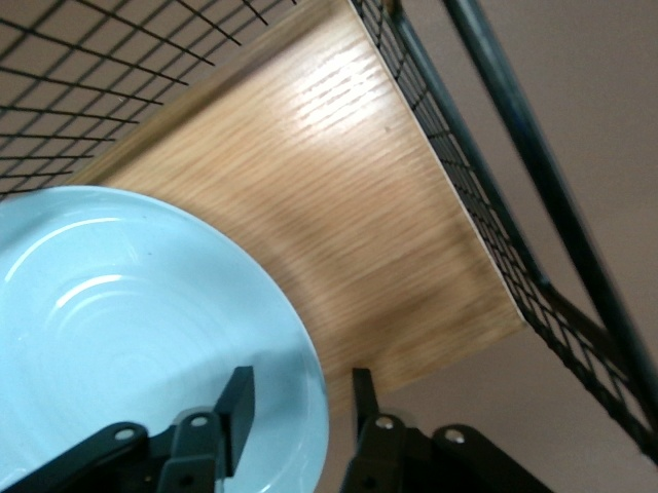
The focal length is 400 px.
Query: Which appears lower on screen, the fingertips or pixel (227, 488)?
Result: pixel (227, 488)
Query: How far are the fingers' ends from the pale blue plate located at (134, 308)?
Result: 3.2 in
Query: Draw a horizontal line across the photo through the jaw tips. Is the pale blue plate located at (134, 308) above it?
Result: yes
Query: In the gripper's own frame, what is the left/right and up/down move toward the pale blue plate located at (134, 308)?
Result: 2.9 in left and 1.3 in up
